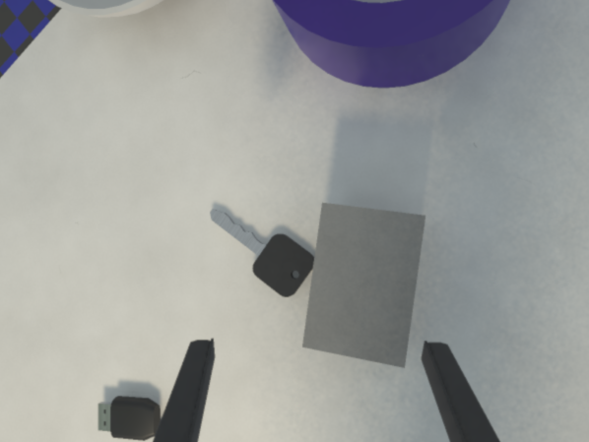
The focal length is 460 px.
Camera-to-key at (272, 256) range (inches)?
Around 8.8 inches.
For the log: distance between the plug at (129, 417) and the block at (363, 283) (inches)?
Around 5.7 inches.
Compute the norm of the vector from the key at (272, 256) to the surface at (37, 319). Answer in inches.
Around 5.6 inches.
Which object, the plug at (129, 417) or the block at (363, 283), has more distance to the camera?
The plug.
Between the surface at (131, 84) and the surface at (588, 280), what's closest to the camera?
The surface at (588, 280).
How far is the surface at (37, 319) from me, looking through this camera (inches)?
Around 10.1 inches.
